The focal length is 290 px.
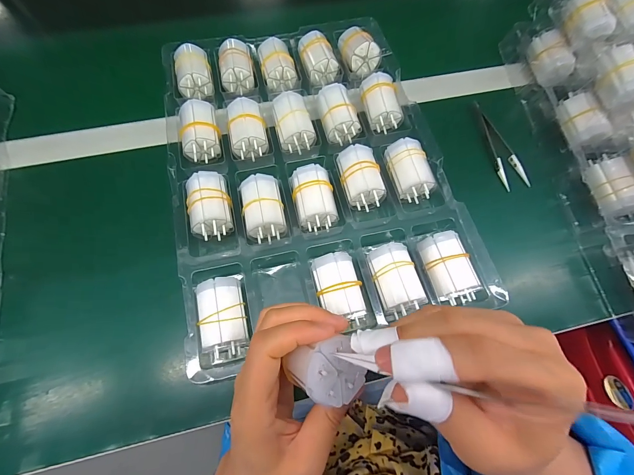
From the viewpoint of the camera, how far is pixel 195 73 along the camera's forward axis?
13.31 inches

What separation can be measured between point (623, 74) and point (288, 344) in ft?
1.437

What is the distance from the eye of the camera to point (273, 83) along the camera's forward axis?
36.3 cm

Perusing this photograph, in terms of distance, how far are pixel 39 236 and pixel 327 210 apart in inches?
12.66

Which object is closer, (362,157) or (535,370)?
(535,370)

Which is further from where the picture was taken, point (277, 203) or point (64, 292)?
point (64, 292)

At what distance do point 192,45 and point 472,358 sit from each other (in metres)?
0.432

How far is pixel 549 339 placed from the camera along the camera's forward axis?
0.460 feet

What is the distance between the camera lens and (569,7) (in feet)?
1.203

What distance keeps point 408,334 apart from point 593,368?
701 millimetres

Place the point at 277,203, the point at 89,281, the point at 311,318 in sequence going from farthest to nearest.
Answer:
the point at 89,281 > the point at 277,203 > the point at 311,318

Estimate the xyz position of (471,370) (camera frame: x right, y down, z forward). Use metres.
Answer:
(0.062, 0.053, 0.117)

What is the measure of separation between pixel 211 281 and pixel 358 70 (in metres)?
0.312

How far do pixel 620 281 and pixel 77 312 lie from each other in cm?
58.8

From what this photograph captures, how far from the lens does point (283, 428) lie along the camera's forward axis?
0.167 metres

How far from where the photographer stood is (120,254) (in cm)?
40.3

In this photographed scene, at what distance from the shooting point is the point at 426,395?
125mm

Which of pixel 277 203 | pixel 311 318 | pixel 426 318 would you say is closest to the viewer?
pixel 426 318

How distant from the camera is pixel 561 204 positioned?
335mm

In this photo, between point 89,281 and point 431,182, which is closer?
point 431,182

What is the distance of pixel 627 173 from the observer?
0.304 meters

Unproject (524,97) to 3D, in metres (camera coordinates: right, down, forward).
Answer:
(0.267, -0.180, 0.388)

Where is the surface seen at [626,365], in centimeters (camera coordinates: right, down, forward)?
(56.3, 23.3, 54.2)
